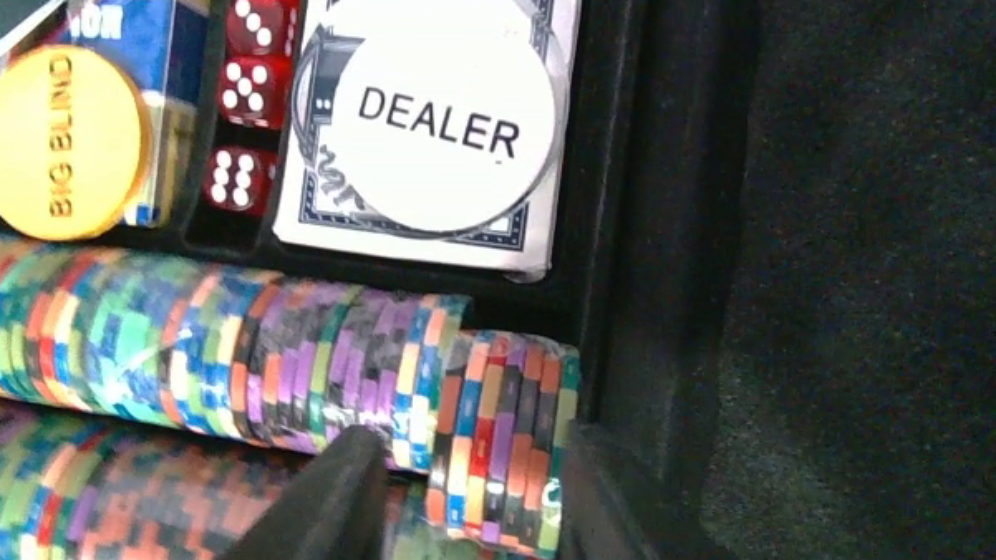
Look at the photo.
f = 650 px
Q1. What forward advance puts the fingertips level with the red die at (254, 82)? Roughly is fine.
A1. 9 centimetres more.

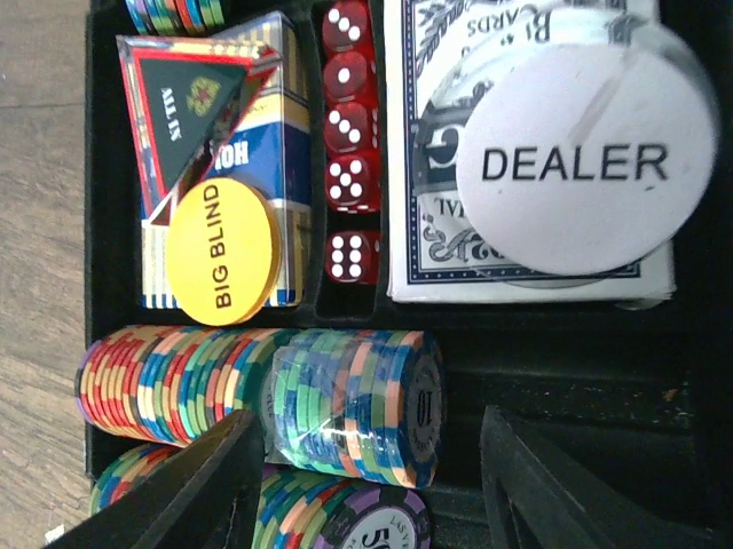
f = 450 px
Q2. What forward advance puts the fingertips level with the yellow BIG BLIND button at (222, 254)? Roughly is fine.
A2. 6 centimetres more.

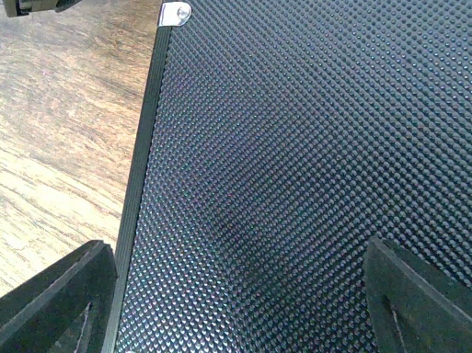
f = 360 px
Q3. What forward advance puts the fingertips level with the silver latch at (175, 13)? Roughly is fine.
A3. 8 centimetres more.

